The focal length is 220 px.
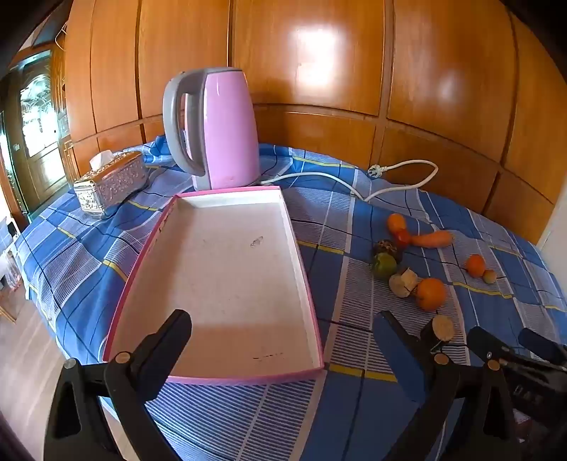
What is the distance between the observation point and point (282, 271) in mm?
249

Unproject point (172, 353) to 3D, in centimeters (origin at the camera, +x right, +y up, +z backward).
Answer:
(-4.9, -4.7, -8.0)

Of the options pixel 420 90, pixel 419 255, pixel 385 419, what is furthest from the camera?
pixel 420 90

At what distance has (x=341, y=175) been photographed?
48.4cm

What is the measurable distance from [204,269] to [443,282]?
0.328 m

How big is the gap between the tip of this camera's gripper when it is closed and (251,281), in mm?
110

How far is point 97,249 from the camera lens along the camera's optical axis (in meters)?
0.276

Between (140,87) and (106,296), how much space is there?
0.710 m

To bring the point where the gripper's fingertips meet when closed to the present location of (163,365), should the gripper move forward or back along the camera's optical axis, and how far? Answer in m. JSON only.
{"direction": "back", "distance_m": 0.059}

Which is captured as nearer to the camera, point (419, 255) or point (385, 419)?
point (385, 419)

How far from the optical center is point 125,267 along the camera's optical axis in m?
0.238

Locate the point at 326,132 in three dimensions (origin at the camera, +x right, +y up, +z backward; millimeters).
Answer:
(108, 277, -467)

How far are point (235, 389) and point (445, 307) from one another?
0.260 meters

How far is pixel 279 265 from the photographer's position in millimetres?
257

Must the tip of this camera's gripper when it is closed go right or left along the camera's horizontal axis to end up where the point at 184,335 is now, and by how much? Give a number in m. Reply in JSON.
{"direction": "left", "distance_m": 0.047}

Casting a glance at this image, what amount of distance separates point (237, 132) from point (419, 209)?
1.296 ft

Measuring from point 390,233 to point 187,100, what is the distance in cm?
40.5

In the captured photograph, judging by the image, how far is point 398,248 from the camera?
0.269 metres

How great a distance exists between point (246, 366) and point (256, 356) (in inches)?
0.48

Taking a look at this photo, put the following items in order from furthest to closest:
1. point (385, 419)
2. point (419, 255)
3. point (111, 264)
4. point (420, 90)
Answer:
1. point (420, 90)
2. point (419, 255)
3. point (111, 264)
4. point (385, 419)

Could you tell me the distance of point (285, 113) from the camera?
464 mm

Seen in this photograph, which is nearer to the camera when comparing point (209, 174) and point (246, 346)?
point (246, 346)

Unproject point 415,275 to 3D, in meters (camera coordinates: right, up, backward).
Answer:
(0.159, -0.034, -0.222)

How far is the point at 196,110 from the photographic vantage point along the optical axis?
280 mm

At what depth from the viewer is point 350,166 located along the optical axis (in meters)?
0.483

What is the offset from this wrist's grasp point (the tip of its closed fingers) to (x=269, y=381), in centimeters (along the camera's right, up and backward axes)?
(-0.9, -6.5, -1.0)

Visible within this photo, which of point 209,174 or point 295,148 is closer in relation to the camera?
point 209,174
